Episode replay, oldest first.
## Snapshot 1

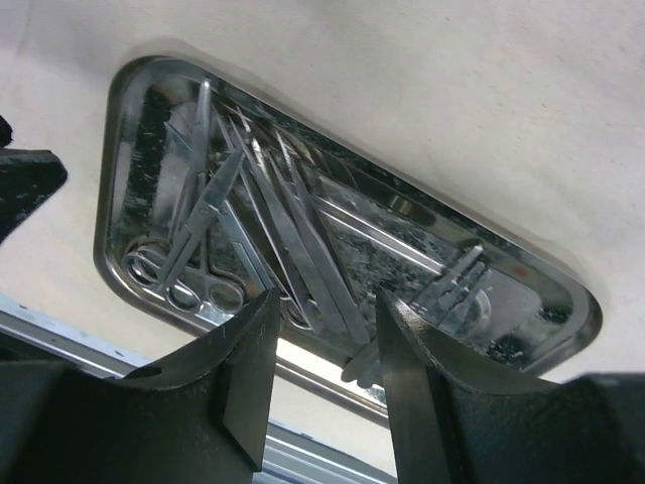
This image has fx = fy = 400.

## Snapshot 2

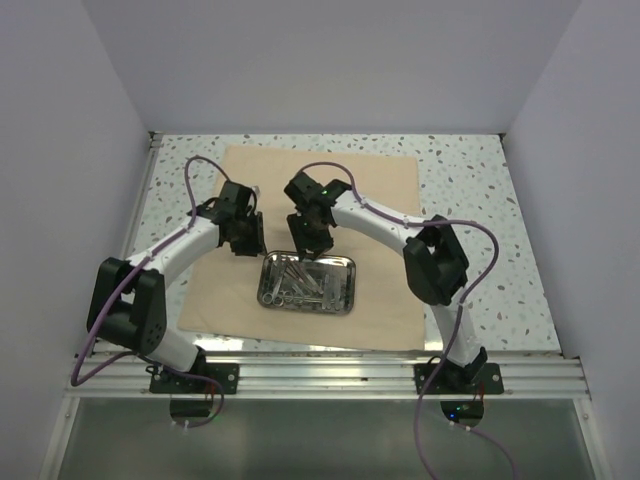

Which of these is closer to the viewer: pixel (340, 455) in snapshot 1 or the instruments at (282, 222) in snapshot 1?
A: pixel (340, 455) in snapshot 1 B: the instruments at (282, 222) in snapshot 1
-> B
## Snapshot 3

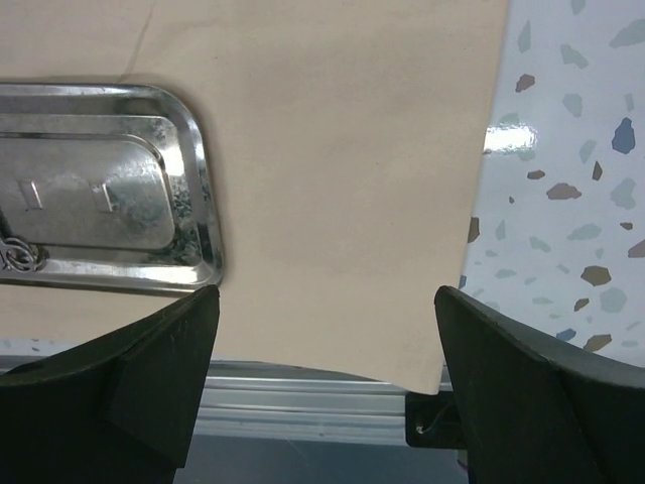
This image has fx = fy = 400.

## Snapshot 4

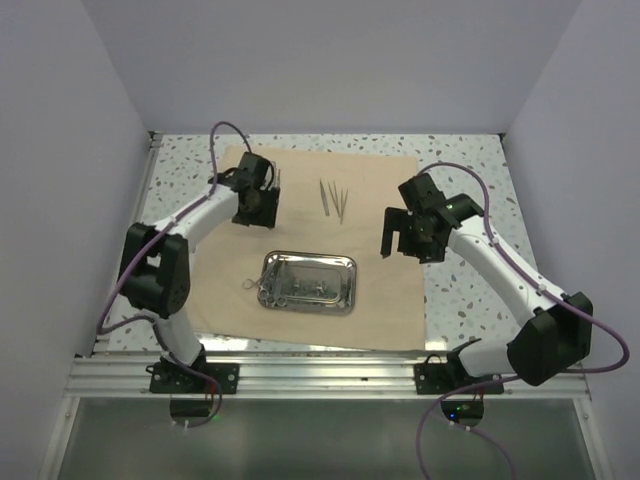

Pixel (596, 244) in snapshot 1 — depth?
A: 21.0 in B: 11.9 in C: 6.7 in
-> C
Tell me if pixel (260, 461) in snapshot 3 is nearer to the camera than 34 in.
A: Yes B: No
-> A
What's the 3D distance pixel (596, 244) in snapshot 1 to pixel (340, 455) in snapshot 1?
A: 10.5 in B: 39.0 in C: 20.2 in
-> A
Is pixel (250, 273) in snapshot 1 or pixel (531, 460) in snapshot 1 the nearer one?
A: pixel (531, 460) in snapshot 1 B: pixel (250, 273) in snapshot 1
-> A
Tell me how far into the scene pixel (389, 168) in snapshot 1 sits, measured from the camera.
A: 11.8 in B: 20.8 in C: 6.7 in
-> C
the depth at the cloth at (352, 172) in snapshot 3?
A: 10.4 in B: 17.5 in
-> A
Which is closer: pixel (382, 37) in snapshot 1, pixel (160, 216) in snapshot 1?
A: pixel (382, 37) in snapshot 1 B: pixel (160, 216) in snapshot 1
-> A
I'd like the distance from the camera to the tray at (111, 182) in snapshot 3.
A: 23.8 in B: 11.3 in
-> B
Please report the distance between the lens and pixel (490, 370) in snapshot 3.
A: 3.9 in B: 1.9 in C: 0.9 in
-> A
